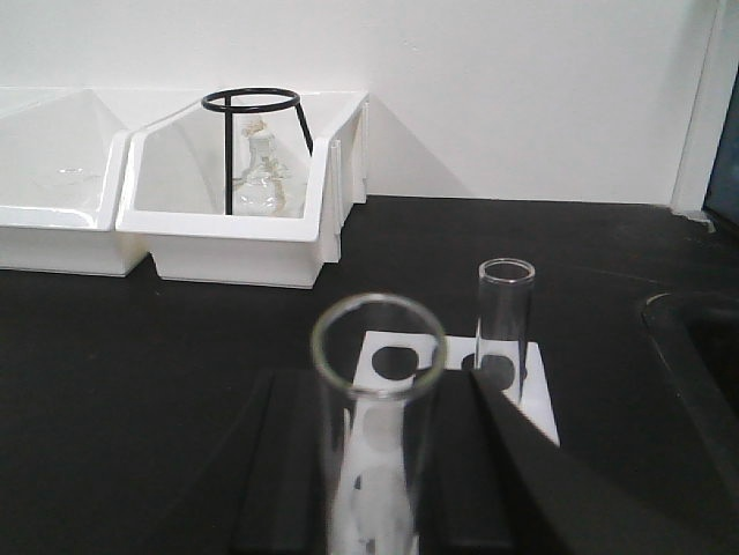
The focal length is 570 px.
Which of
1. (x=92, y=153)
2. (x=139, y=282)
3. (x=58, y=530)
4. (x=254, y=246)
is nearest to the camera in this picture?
(x=58, y=530)

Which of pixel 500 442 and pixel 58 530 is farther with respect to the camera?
pixel 58 530

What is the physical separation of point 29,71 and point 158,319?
395mm

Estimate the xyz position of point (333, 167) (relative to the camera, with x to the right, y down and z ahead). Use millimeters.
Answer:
(-27, -71, 444)

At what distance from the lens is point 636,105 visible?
1.812ft

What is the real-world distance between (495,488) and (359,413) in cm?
2.2

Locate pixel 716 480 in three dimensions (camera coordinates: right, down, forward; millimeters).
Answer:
(169, 108, 282)

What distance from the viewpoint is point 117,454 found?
302mm

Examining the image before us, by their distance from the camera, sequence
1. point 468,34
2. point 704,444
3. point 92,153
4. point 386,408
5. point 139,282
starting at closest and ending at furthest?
point 386,408
point 704,444
point 139,282
point 468,34
point 92,153

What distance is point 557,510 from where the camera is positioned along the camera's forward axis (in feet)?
0.221

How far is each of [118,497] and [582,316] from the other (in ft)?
1.018

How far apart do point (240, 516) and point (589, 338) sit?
0.354 m

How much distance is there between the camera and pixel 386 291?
0.442 metres

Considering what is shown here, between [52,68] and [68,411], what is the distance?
1.471 feet

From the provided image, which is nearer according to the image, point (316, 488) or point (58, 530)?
point (316, 488)

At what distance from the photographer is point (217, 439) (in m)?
0.310

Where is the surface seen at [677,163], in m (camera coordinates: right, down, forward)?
(0.303, -0.094, 0.569)

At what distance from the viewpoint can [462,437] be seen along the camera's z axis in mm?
92

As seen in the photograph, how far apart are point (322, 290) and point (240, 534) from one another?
1.234 feet

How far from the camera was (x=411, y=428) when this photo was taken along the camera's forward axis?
89 millimetres

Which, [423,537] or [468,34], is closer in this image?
[423,537]

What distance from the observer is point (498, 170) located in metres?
0.600

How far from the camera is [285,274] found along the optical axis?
44.4cm
